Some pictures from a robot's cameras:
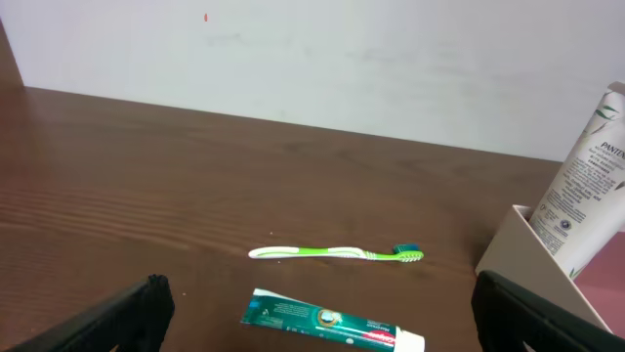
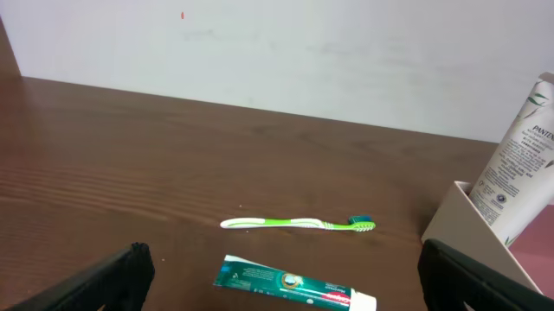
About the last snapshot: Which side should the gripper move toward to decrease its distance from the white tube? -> Right
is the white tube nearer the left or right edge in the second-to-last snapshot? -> Right
